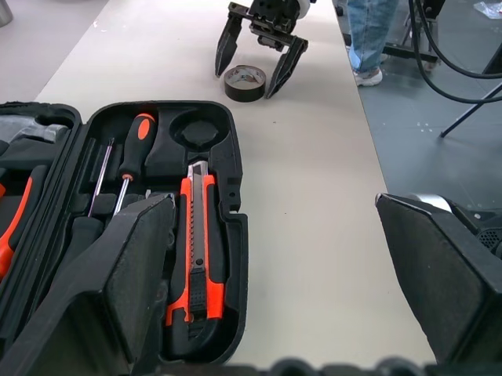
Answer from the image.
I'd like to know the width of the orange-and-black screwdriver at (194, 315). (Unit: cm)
3.6 cm
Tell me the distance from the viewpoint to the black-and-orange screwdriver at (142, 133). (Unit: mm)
290 mm
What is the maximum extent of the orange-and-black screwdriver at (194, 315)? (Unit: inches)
5.5 in
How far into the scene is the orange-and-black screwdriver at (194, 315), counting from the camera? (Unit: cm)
20.1 cm
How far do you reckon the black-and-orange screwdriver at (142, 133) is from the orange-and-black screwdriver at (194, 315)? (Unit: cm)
17.4 cm
